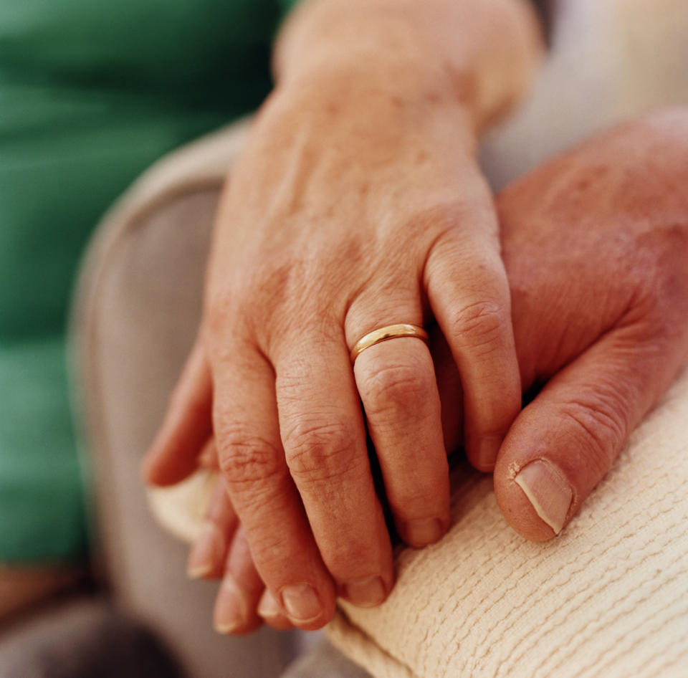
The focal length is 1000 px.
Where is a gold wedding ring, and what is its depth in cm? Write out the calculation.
Position in the image: (385, 336)
Opposite edges: (351, 349), (422, 327)
Apparent size = √((422 − 351)² + (349 − 327)²) = 74 px
Real size ≈ 2.0 cm
Depth = focal length × real size ÷ apparent size = 1000 × 2.0 ÷ 74 = 27.0 cm
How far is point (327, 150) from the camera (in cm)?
32.1
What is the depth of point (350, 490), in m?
0.266
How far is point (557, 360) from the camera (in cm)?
28.6
